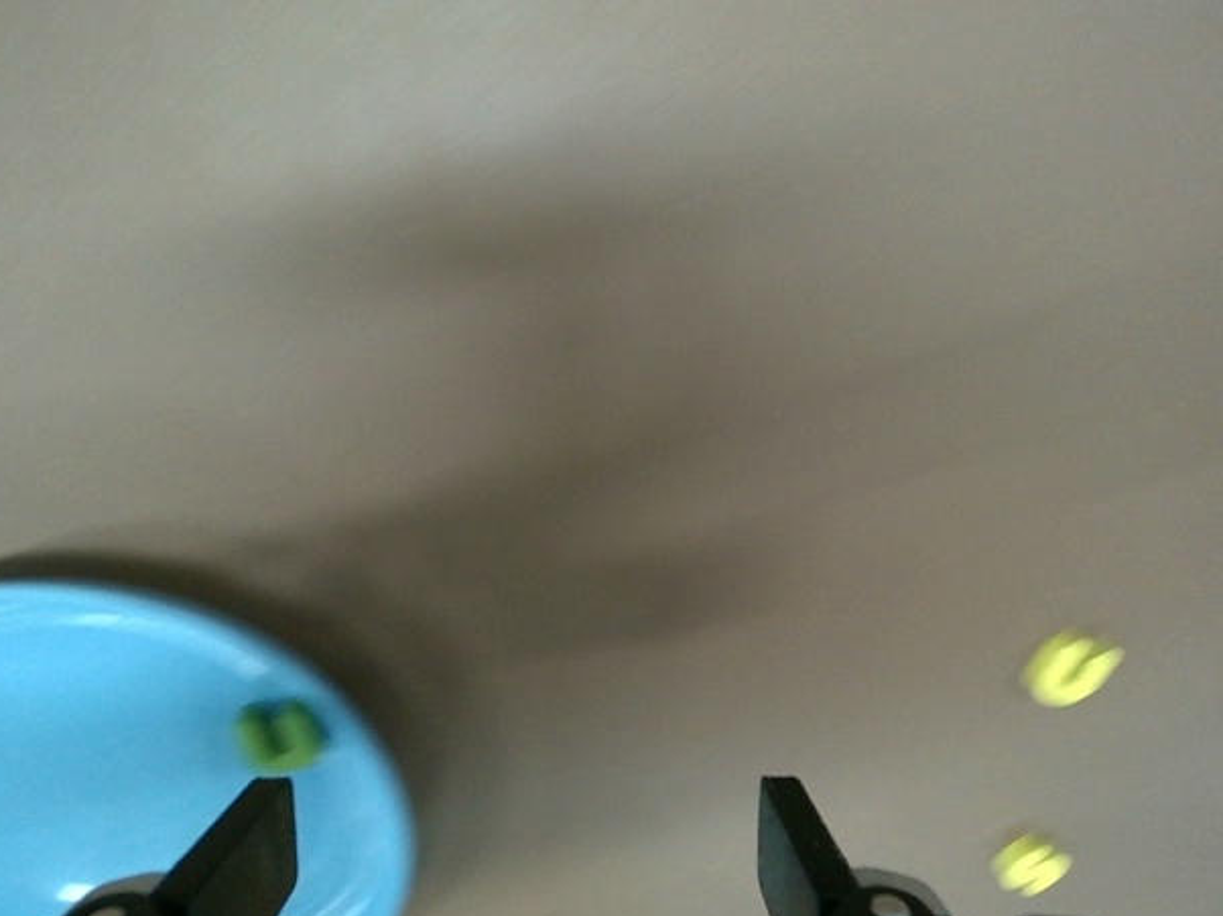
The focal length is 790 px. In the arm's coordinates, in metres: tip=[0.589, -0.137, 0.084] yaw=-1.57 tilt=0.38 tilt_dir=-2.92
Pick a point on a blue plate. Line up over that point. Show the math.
Blue plate: at (82, 756)
Where the gripper would land: (518, 560)
Error right in the picture ≈ -0.146 m
Error up in the picture ≈ -0.057 m
Picture right, in the arm's axes = (cos(yaw), sin(yaw)) = (cos(-1.57), sin(-1.57)) = (0.001, -1.000)
Picture up, in the arm's axes = (-sin(yaw), cos(yaw)) = (1.000, 0.001)
Move = error right × picture right + error up × picture up = -0.146 × (0.001, -1.000) + (-0.057) × (1.000, 0.001) = (-0.057, 0.146) m
Goal = tip + move = (0.589, -0.137) + (-0.057, 0.146) = (0.532, 0.009) m
Distance to move = √((-0.057)² + 0.146²) = 0.157 m
Lined up before moving (within 0.02 m)? 0.157 ≥ 0.02, so no
